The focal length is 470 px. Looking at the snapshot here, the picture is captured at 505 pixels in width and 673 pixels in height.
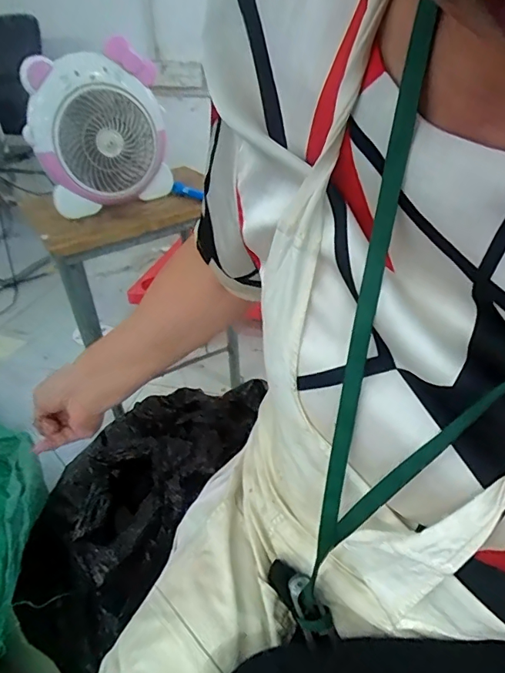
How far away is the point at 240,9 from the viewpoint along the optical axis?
0.228m

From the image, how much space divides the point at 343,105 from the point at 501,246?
0.087 m

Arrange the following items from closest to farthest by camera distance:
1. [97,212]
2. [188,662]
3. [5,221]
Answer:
[188,662] < [97,212] < [5,221]

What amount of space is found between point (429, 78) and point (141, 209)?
2.839 ft

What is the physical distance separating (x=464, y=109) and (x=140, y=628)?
0.379 m

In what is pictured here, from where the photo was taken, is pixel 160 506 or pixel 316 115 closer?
pixel 316 115

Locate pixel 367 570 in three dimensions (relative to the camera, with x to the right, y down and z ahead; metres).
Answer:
(0.067, 0.137, 0.276)

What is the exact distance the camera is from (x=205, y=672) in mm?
314

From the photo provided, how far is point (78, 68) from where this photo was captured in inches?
33.26

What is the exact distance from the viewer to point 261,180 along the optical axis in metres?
0.260

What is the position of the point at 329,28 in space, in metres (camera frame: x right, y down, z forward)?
(0.032, -0.130, 0.199)

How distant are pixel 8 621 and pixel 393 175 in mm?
644

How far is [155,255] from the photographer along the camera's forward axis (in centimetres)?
185.1

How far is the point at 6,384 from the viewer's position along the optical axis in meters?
1.445

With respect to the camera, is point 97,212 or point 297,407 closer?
point 297,407

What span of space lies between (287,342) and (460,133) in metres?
0.126

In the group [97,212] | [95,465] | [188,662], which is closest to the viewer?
[188,662]

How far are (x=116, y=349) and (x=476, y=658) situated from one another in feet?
1.281

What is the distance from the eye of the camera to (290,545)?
1.181ft

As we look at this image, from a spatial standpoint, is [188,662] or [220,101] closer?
[220,101]

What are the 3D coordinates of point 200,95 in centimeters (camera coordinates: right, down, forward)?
(-21.1, -97.9, 191.8)

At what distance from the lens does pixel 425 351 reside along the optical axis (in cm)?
19.8

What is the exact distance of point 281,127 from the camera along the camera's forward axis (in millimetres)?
234
